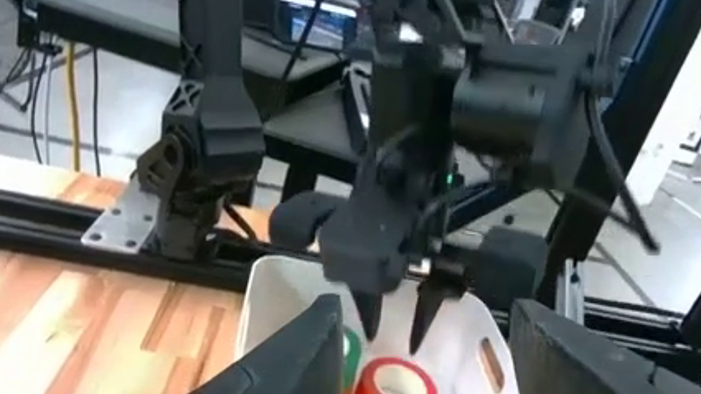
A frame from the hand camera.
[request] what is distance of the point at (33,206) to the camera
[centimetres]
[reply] 52.2 cm.
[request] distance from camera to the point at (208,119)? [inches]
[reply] 17.3 in.
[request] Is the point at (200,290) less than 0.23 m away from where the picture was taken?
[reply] No.
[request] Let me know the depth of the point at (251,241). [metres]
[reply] 0.534 m.
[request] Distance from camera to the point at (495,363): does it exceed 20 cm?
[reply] Yes.
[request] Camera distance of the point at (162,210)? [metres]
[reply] 0.473 m.
